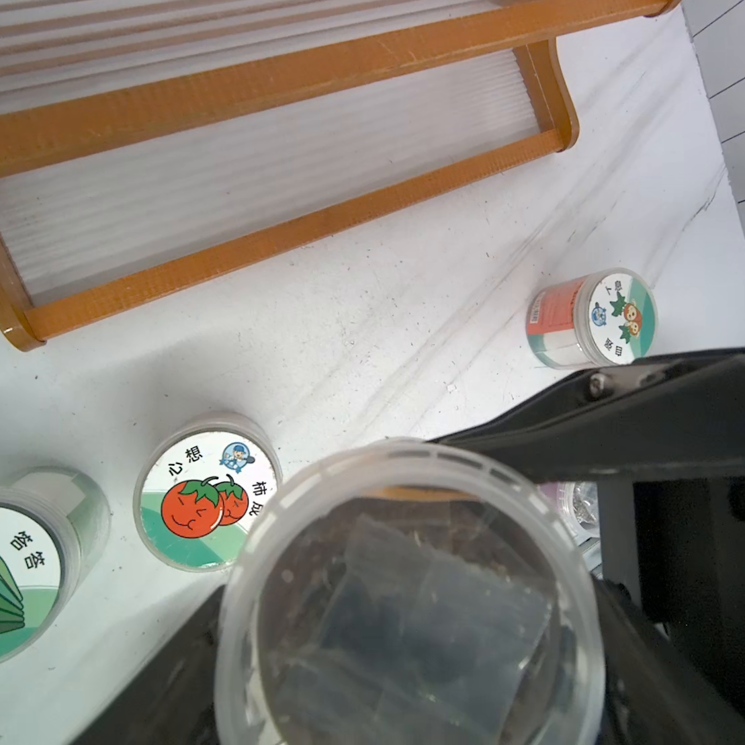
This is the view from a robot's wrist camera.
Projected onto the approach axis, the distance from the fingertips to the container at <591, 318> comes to 28 centimetres.
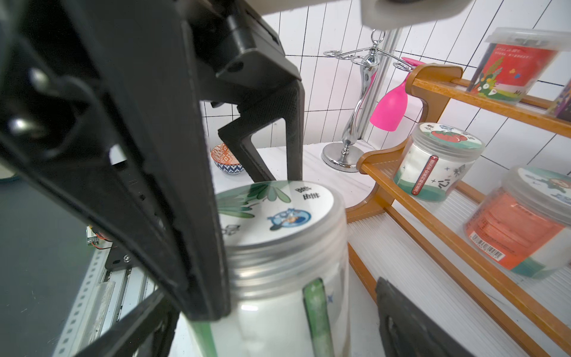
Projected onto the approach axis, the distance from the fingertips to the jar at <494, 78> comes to 20 centimetres.
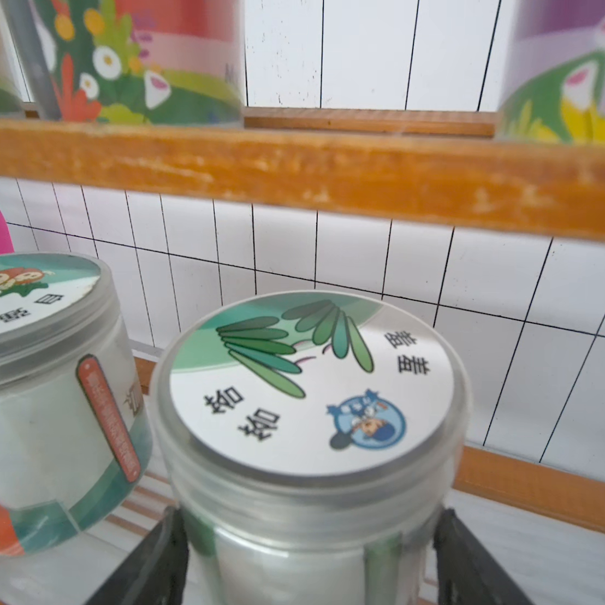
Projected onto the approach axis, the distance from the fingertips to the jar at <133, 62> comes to 3 centimetres.
